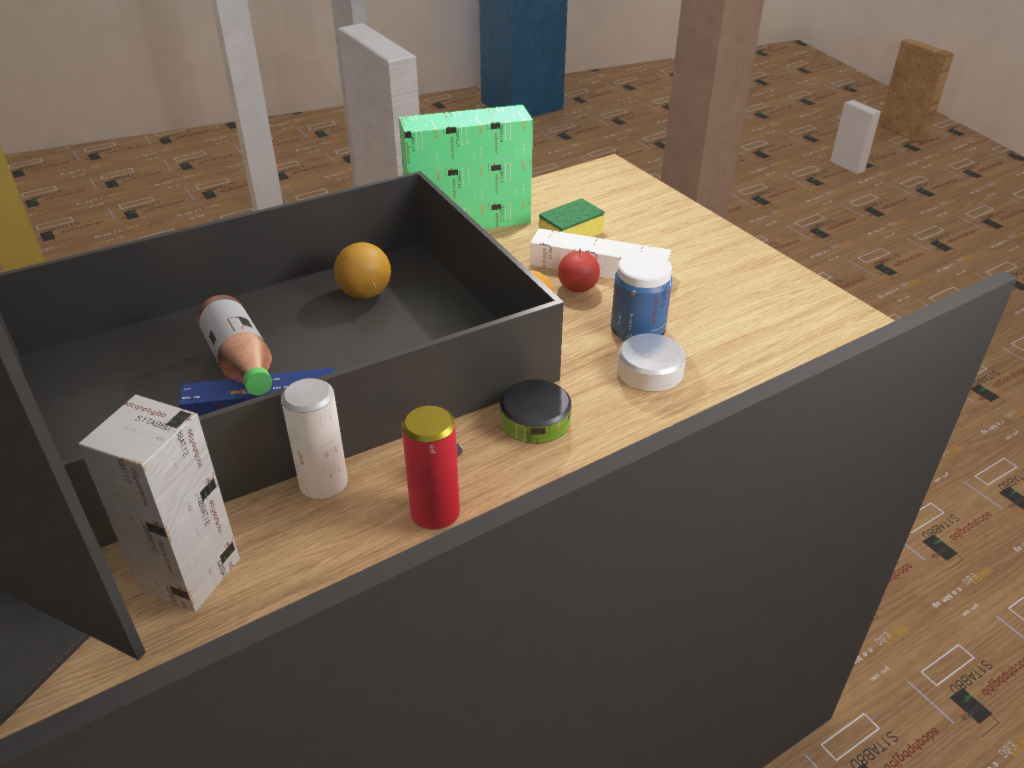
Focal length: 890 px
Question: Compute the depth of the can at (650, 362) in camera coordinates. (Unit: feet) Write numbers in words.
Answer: four feet

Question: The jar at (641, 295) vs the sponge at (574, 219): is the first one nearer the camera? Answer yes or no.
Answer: yes

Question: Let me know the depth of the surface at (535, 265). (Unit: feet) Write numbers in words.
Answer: four feet

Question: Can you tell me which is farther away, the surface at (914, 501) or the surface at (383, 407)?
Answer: the surface at (914, 501)

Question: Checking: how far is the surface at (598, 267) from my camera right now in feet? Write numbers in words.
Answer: four feet

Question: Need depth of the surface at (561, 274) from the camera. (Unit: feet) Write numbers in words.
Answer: four feet

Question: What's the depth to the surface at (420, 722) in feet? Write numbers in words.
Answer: three feet

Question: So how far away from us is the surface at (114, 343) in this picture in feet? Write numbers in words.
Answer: four feet

